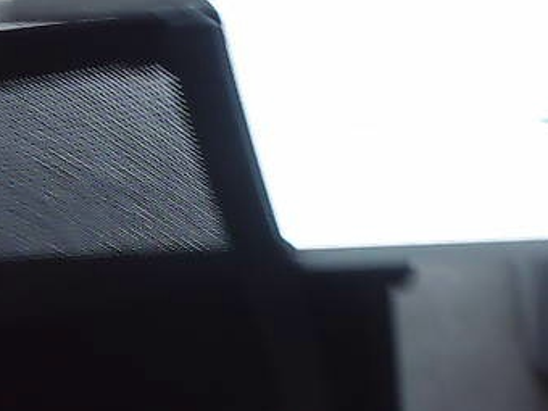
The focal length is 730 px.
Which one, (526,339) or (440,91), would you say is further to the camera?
(526,339)

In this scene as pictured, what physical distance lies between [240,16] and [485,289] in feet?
2.825

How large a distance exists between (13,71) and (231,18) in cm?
60.2

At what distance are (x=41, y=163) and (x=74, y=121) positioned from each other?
0.146 feet

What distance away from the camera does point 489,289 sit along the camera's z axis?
153.3 centimetres

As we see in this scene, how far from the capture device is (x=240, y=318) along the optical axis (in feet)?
1.878

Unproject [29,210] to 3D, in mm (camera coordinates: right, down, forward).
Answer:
(-159, 3, 496)

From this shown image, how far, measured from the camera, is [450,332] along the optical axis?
145.4cm

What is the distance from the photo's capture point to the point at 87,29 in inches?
15.30

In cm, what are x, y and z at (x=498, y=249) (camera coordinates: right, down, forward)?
(16.9, 3.3, 54.3)

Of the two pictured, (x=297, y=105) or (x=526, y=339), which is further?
(x=526, y=339)

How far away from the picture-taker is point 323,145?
2.216ft

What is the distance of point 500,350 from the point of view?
1397 mm

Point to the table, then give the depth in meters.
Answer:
[455,110], 0.688 meters

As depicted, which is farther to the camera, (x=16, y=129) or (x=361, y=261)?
(x=361, y=261)

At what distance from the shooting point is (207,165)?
462 millimetres

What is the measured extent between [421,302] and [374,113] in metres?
0.905

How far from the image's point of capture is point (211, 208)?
0.490 meters
